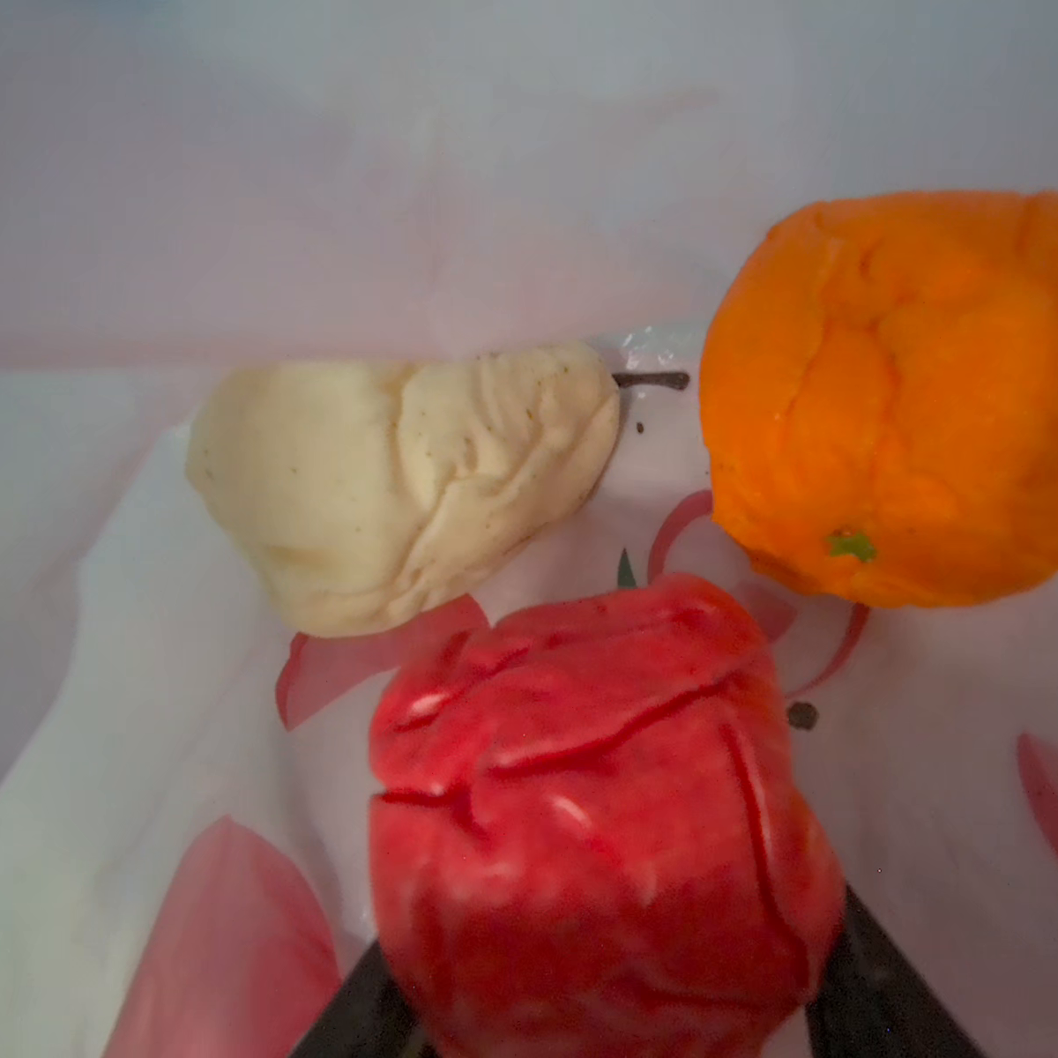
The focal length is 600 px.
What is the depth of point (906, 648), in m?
0.125
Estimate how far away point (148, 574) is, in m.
0.190
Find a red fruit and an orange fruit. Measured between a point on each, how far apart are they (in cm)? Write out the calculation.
Red fruit: at (598, 805), depth: about 6.5 cm
Orange fruit: at (912, 393), depth: about 8.3 cm
Offset across the image: about 6.3 cm
Depth offset = 8.3 - 6.5 = 1.8 cm
Total distance = sqrt(offset across the image^2 + depth offset^2) = sqrt(6.3^2 + 1.8^2) = 6.6 cm
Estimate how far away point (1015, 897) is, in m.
0.107
